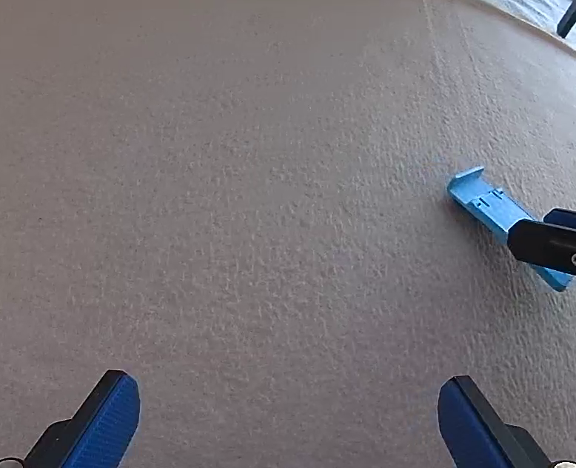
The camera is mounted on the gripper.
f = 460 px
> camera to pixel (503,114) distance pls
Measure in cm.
28
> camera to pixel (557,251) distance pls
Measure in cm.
16
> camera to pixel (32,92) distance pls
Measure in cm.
19
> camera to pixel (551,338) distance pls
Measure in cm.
20
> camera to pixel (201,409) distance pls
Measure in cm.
15
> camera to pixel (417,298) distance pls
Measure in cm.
19
